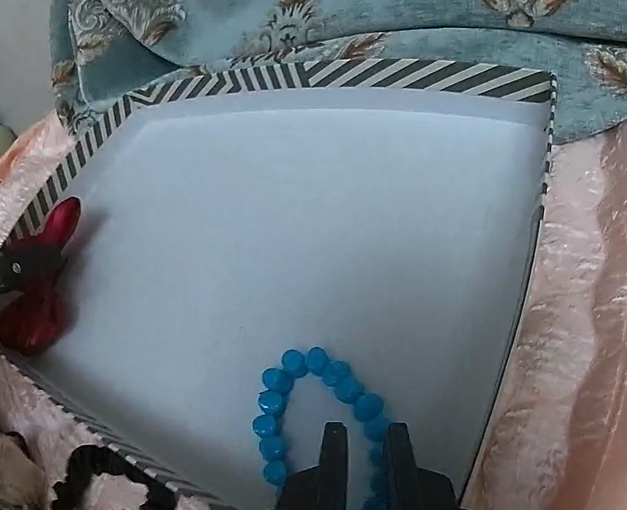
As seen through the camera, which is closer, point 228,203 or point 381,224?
point 381,224

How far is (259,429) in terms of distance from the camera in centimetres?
14.6

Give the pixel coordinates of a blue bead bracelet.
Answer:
(318, 413)

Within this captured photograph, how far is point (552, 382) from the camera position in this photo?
0.130 m

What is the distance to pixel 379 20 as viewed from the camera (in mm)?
272

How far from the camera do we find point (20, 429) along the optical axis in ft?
0.641

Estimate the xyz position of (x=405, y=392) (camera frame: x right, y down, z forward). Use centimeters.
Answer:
(3.2, 4.7, 14.3)

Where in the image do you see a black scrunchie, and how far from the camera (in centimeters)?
(121, 497), 15.3 centimeters

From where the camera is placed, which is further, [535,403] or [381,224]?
[381,224]

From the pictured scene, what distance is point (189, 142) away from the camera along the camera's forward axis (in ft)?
0.980

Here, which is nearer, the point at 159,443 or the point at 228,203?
the point at 159,443

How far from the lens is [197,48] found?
0.358 meters

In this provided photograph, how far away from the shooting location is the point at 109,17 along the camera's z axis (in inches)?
13.60

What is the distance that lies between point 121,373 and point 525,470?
7.13 inches

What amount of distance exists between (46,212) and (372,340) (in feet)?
0.909

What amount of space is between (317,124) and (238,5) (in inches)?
6.53

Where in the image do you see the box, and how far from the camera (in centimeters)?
(325, 79), 24.9 centimeters

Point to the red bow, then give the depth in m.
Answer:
(37,307), 0.226 m

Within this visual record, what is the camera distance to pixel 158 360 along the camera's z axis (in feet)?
0.618

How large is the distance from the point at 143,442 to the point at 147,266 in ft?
0.330

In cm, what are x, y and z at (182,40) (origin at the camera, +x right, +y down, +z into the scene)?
(-12.5, -20.4, 35.9)
